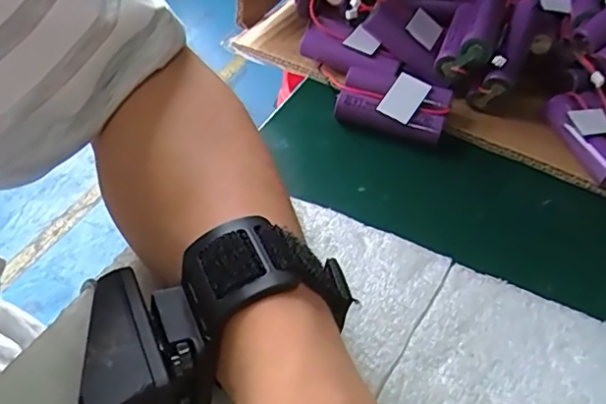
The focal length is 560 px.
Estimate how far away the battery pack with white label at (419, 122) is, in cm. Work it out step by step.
Edges: (339, 92), (445, 119)
Physical span ≈ 6.6 cm
Apparent span = sqrt((445 - 339)^2 + (119 - 92)^2) = 109 px
Distance from the camera = focal length * physical span / apparent span = 560 * 6.6 / 109 = 33.9 cm
